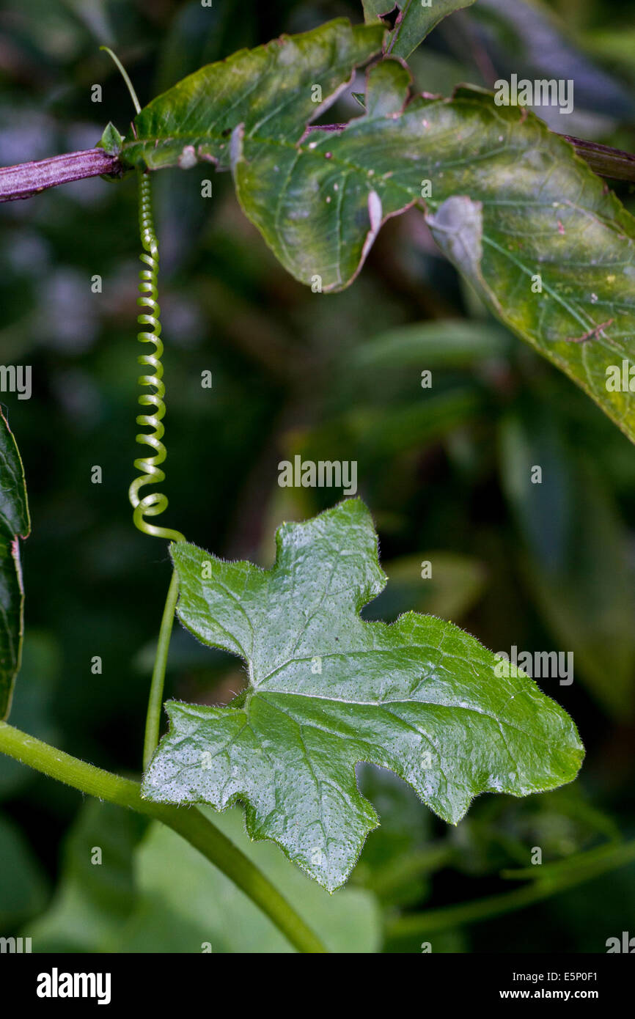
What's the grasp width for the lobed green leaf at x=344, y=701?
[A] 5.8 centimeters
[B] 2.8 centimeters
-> [A]
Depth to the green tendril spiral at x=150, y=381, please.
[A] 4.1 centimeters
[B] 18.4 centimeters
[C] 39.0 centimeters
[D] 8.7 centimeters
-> [B]
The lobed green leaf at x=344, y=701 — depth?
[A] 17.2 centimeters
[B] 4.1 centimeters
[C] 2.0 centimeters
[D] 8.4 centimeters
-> [A]
